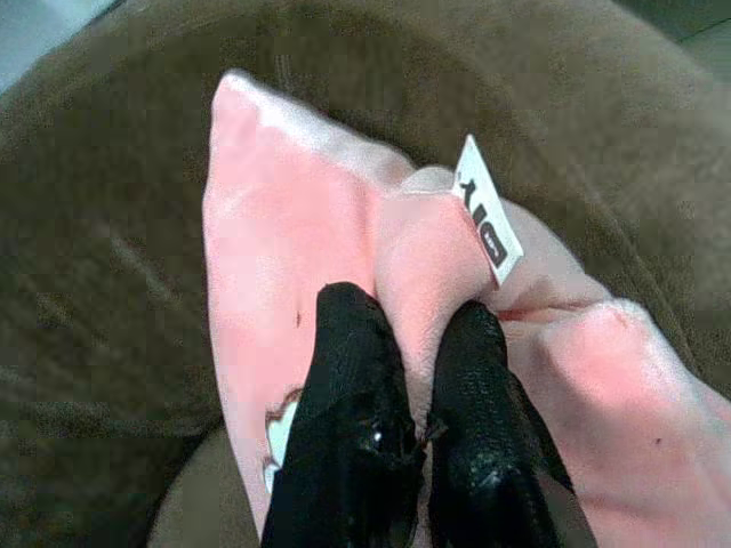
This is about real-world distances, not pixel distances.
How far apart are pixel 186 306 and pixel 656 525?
41.8 centimetres

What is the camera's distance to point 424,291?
7.7 cm

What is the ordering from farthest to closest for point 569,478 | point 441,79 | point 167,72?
point 167,72
point 441,79
point 569,478

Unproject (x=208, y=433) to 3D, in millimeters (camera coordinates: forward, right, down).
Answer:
(580, -194, 205)

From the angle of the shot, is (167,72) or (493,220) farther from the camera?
(167,72)

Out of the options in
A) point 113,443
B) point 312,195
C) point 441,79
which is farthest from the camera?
point 113,443

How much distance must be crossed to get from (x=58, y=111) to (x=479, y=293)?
1.381 ft

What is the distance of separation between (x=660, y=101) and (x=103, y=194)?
395 millimetres

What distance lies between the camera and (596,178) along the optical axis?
0.677 ft

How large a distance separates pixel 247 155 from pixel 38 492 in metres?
0.500

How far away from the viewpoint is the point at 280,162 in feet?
0.599

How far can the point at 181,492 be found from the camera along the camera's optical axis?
569 millimetres

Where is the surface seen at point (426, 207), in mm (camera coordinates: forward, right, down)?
(88, 12, -12)

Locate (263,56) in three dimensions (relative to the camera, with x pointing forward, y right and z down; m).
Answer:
(0.306, -0.066, -0.140)

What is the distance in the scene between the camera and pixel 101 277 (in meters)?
0.426

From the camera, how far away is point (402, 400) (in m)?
0.064

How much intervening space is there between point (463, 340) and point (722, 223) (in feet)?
0.583

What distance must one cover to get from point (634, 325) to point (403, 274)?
0.042m

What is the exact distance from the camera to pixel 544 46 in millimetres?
210

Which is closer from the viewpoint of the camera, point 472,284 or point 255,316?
point 472,284

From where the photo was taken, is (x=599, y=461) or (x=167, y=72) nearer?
(x=599, y=461)

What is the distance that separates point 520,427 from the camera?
0.202ft

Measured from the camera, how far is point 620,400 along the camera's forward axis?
82 mm
